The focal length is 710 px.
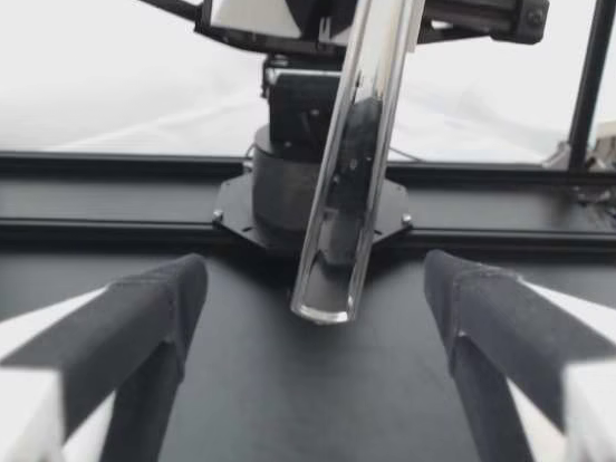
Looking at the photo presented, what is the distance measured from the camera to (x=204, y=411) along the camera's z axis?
50.2 centimetres

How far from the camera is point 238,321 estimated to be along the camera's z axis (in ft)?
1.943

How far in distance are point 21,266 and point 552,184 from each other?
58.0 centimetres

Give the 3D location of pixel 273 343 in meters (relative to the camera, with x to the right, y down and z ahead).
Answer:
(-0.027, 0.090, 0.569)

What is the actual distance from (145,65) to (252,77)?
6.13 inches

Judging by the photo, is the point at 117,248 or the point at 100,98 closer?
the point at 117,248

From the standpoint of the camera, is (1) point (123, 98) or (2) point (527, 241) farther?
(1) point (123, 98)

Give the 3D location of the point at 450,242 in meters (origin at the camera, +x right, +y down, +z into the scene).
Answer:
(0.139, 0.012, 0.696)

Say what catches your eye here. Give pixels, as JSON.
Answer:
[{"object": "fork", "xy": [352, 161]}]

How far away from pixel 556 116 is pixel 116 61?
24.46 inches

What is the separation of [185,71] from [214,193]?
31.5cm

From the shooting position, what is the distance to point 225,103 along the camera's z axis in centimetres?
107.1

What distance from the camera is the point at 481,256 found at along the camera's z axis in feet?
2.247

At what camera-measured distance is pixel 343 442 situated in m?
0.476

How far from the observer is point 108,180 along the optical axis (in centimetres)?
82.5

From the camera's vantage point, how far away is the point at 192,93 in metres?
1.057

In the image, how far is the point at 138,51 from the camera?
3.312 ft

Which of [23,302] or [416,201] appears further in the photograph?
[416,201]
